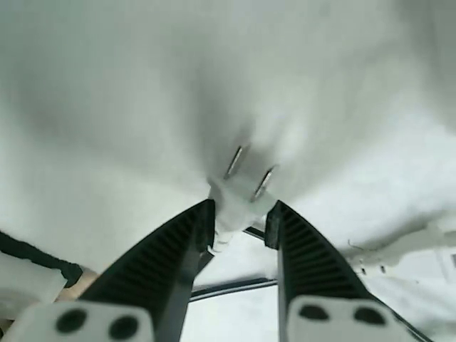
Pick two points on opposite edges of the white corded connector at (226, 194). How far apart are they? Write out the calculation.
Physical size ≈ 2.5 cm
Edge pixels: (209, 179), (256, 221)
Size in the image = √((256 - 209)² + (221 - 179)²) = 63 px
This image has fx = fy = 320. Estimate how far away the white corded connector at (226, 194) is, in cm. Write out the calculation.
Depth = focal length · physical size / size in the image = 320 · 2.5 / 63 = 12.7 cm
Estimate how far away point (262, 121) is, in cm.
11.1
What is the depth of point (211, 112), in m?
0.112
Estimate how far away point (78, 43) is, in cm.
10.6
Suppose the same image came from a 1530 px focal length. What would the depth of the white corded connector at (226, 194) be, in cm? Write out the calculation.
Depth = focal length · physical size / size in the image = 1530 · 2.5 / 63 = 60.7 cm
